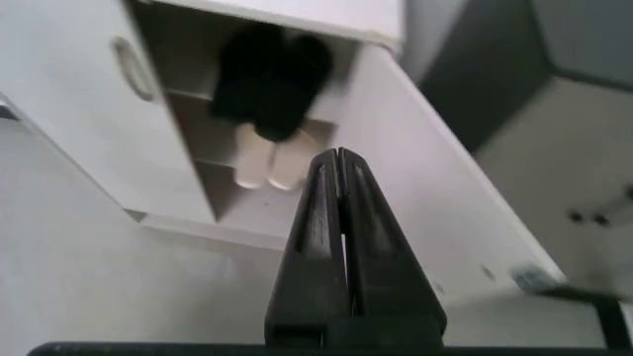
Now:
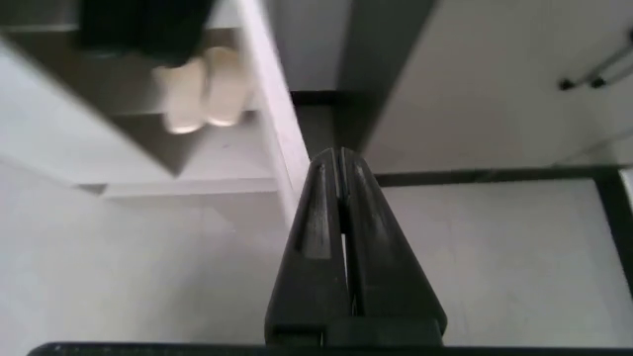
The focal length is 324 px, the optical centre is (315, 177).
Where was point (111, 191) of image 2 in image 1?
[148, 221]
